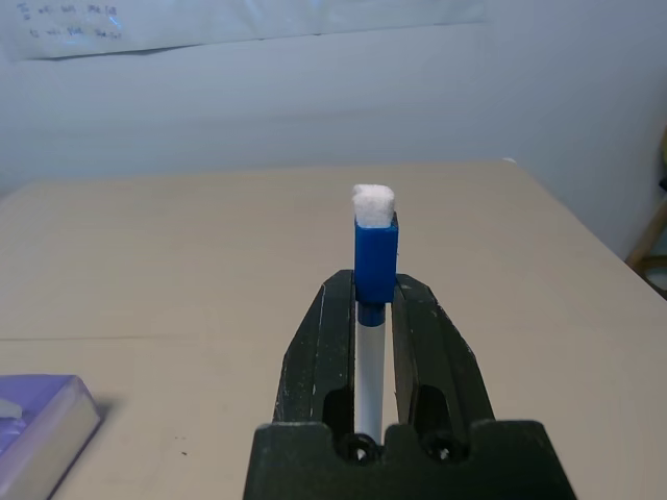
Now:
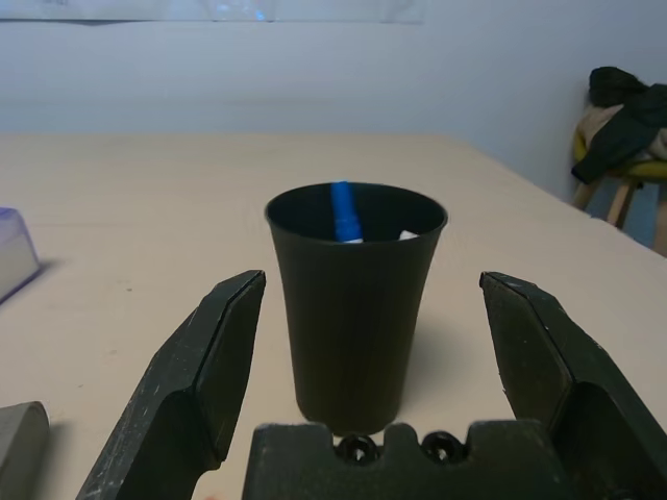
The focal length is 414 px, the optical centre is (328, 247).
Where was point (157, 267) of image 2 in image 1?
[209, 415]
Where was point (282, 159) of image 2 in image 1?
[334, 214]
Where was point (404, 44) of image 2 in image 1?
[465, 46]
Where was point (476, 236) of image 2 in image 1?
[549, 365]
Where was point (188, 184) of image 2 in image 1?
[238, 263]
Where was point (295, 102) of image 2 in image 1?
[347, 116]
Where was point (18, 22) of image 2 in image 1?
[77, 58]
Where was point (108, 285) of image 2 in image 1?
[163, 448]
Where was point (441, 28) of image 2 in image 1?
[507, 25]
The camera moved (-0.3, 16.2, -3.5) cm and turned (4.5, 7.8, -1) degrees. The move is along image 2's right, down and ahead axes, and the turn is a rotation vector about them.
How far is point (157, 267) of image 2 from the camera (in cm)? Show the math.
Match in image 1: (209, 415)
Lens distortion: small
Corrected for the turn = (209, 415) rotated by (-4.5, -7.8, 1) degrees = (136, 462)
Shift in y = 462 − 267 = 195 px
Pixels from centre = 462 − 247 = 215 px
Depth = (focal length × move down − pixels from centre × move ahead) ÷ shift = (414 × 16.2 − 215 × (-3.5)) ÷ 195 = (6706.8 − (-752.5)) ÷ 195 = 7459.3 ÷ 195 = 38.3 cm
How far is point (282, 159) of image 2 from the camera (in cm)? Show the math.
Match in image 1: (334, 214)
Lens distortion: small
Corrected for the turn = (334, 214) rotated by (-4.5, -7.8, 1) degrees = (278, 246)
Shift in y = 246 − 159 = 87 px
Pixels from centre = 246 − 247 = -1 px
Depth = (focal length × move down − pixels from centre × move ahead) ÷ shift = (414 × 16.2 − (-1) × (-3.5)) ÷ 87 = (6706.8 − 3.5) ÷ 87 = 6703.3 ÷ 87 = 77.0 cm
